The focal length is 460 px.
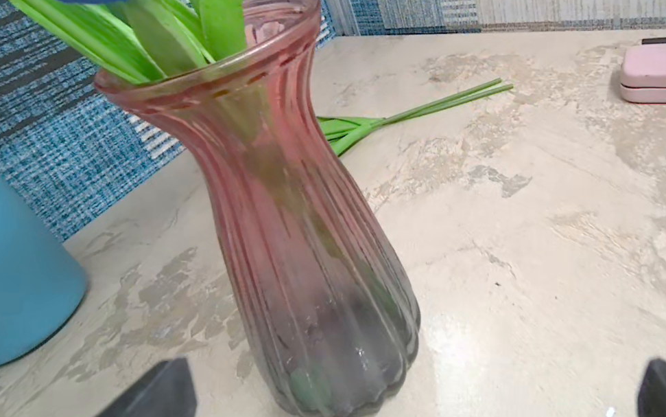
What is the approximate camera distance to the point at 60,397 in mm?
409

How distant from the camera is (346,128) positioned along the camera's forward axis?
564 millimetres

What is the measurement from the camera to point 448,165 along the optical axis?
44.6cm

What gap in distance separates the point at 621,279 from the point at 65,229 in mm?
610

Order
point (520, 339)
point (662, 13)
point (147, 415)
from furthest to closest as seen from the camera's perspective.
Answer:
point (662, 13) > point (520, 339) > point (147, 415)

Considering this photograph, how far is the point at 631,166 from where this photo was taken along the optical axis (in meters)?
0.35

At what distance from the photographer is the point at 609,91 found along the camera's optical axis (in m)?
0.44

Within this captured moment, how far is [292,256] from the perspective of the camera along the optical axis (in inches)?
9.42

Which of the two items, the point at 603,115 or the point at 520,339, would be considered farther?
the point at 603,115

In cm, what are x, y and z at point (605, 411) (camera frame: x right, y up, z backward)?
(14.5, -10.0, -24.5)

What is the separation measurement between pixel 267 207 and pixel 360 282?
0.07m

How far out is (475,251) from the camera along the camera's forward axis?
14.03 inches

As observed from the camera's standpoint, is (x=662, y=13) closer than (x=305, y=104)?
No

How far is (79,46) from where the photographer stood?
0.619ft

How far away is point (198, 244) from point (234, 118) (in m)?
0.32

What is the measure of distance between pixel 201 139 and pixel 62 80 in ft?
1.60

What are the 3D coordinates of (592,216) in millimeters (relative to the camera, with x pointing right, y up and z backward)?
(200, -7, -335)

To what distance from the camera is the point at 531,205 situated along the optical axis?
36.8 centimetres

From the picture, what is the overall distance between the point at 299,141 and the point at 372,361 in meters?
0.13

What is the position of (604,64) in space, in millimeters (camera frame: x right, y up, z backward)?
(318, 156, -481)

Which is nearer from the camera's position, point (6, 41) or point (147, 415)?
point (147, 415)

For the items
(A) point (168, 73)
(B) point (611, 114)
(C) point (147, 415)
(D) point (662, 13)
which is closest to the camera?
(C) point (147, 415)

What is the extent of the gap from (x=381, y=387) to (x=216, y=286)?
0.656 feet
